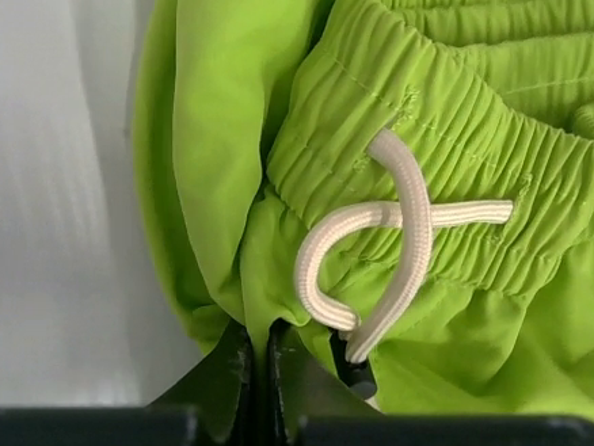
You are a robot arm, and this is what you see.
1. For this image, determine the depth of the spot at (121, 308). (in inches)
5.3 in.
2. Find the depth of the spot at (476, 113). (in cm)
12.7 cm.
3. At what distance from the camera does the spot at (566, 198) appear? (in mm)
139 mm.
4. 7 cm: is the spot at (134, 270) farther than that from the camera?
Yes.
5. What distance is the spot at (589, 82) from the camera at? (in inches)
6.0 in.
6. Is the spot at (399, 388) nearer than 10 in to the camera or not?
Yes.
